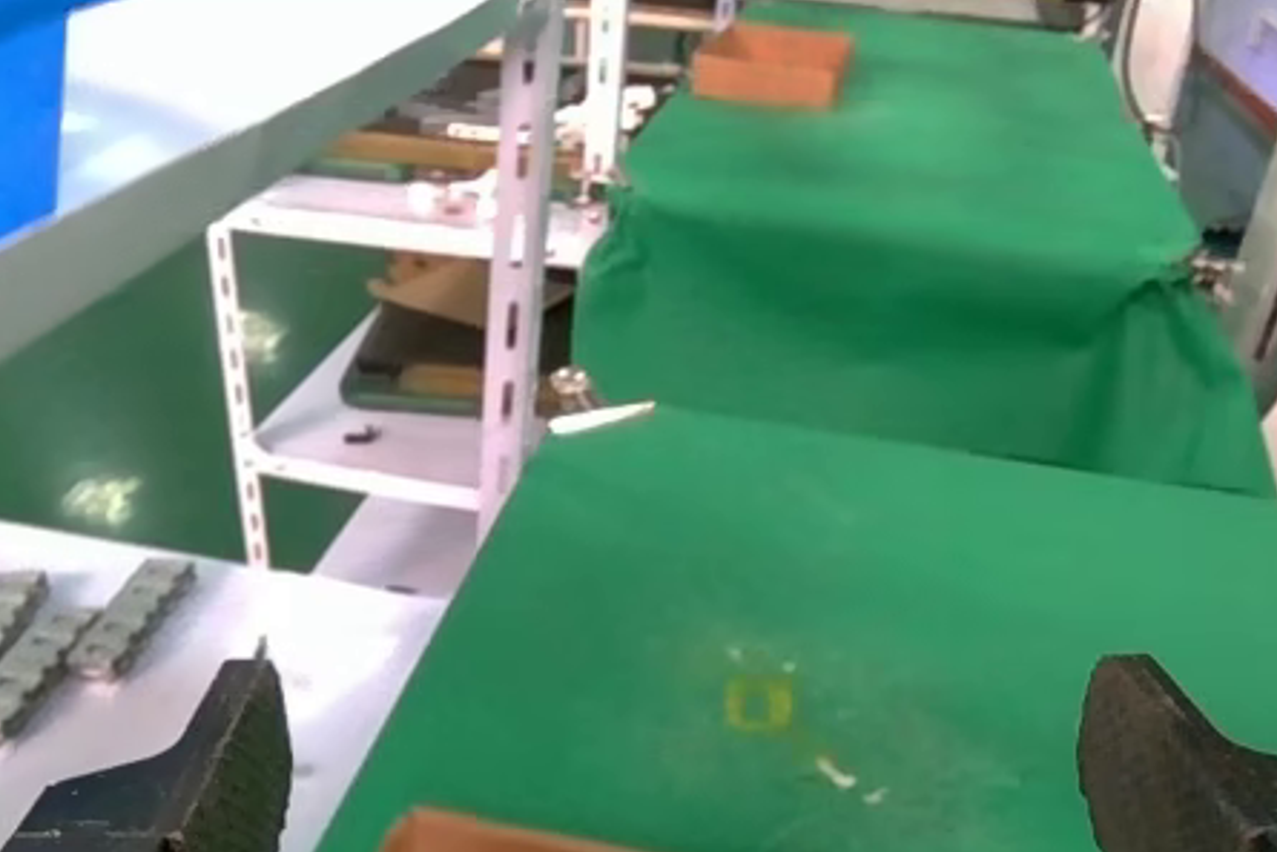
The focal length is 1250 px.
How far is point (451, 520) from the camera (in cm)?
209.4
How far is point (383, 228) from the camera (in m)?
1.42
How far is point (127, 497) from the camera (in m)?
2.23
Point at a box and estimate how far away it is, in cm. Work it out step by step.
Location: (773, 67)
Edges: (696, 56), (841, 74)
Size in pixels = √((841 - 696)² + (74 - 56)²) = 146 px
Actual size ≈ 17.6 cm
Distance from the camera = focal length · actual size / size in pixels = 1250 · 17.6 / 146 = 150.7 cm
